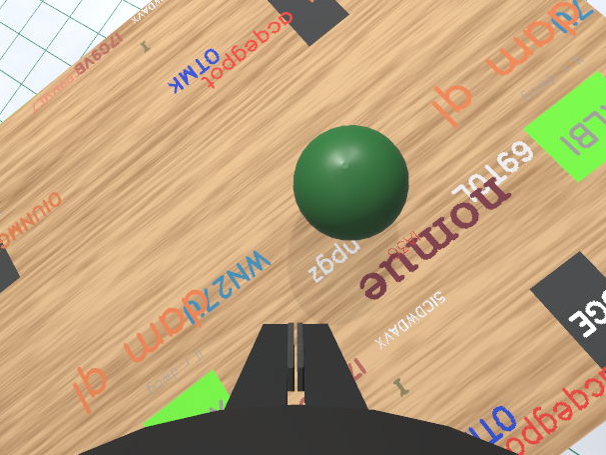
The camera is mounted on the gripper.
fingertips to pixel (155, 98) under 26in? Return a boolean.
True
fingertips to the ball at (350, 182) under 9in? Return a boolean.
True
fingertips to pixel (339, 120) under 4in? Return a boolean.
False
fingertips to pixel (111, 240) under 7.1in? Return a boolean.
False
